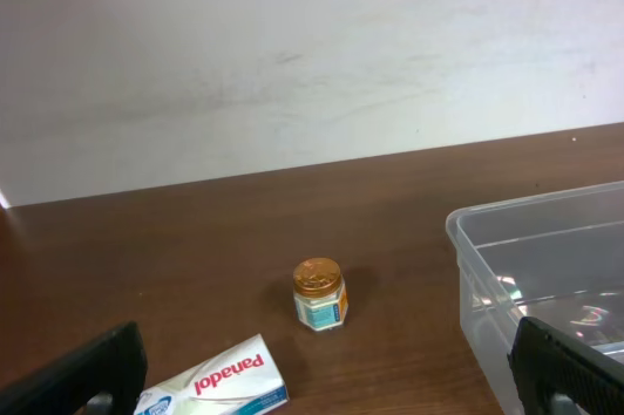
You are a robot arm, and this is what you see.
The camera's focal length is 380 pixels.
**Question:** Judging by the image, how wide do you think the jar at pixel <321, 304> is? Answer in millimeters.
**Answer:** The jar at pixel <321, 304> is approximately 41 mm in width.

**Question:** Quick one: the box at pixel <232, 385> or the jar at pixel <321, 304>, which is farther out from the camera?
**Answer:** Of the two, the jar at pixel <321, 304> and the box at pixel <232, 385>, the farther is the jar.

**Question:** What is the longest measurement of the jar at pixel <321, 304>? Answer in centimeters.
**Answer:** Along its longest axis, the jar at pixel <321, 304> measures 5.9 cm.

